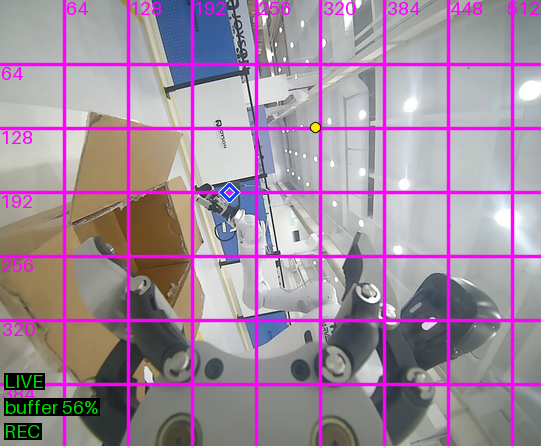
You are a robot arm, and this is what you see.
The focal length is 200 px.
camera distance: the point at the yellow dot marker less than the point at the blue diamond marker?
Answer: no
